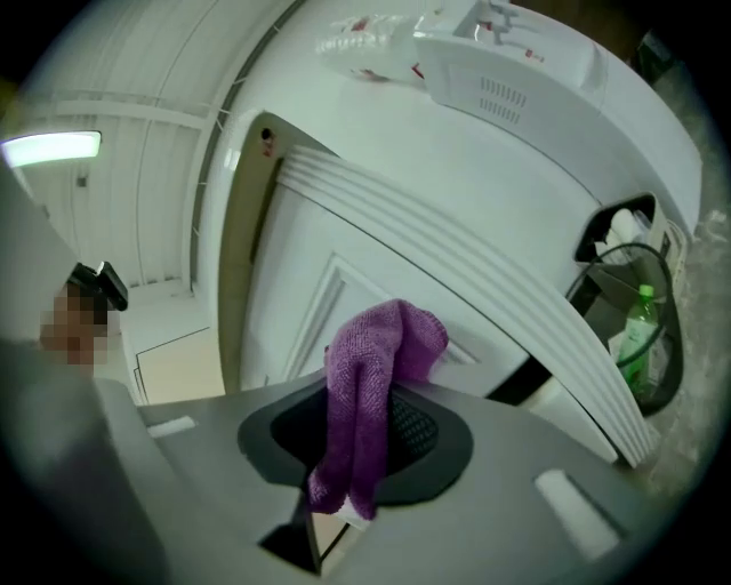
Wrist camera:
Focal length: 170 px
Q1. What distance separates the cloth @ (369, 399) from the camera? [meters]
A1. 0.080m.

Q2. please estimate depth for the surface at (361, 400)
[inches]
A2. 3.2in.

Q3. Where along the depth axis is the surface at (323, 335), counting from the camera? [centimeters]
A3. 19.5cm.

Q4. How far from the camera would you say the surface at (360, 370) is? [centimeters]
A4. 8.5cm.

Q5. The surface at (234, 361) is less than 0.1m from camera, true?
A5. Nope.

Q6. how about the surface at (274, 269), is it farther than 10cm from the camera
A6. Yep.

